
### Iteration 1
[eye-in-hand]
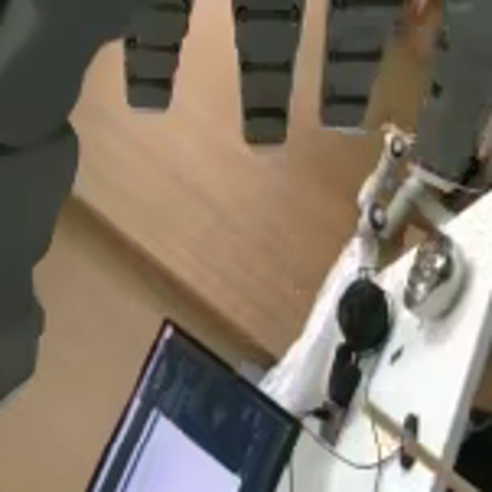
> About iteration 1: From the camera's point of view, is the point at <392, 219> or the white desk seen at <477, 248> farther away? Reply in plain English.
Between the white desk seen at <477, 248> and the point at <392, 219>, the object deeper in the scene is the point at <392, 219>.
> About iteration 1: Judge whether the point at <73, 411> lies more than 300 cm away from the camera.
No.

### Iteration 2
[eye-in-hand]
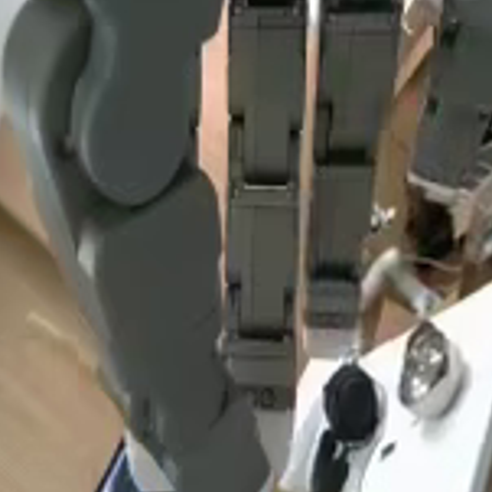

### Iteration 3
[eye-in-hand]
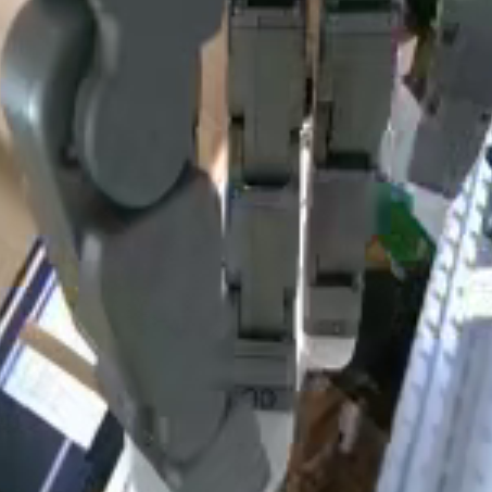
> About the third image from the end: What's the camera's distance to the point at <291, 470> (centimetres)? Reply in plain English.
The distance between the camera and the point at <291, 470> comes out to 106 cm.
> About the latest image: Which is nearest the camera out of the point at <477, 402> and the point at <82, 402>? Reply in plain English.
In the depth comparison of the point at <477, 402> and the point at <82, 402>, the closer one is the point at <477, 402>.
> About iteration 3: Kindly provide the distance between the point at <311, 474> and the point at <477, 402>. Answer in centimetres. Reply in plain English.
The distance of the point at <311, 474> from the point at <477, 402> is about 136 cm.
